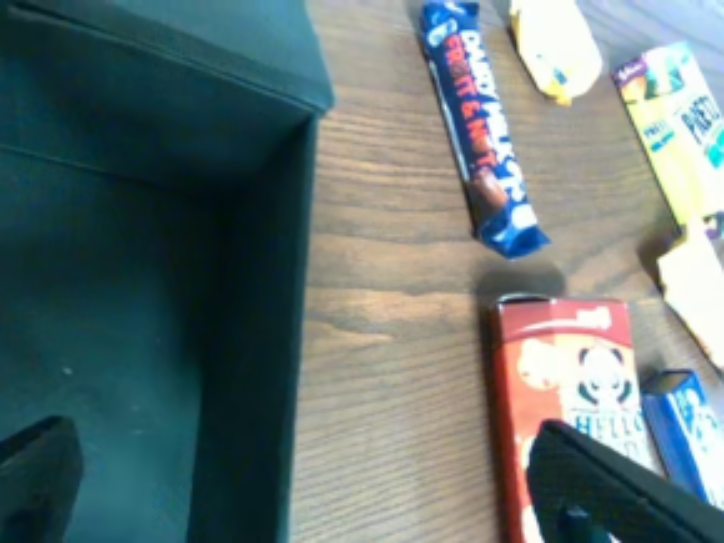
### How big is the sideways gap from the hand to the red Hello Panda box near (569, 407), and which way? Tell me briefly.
Roughly 0.124m right.

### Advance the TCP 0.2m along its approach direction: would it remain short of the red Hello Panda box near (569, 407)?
nope

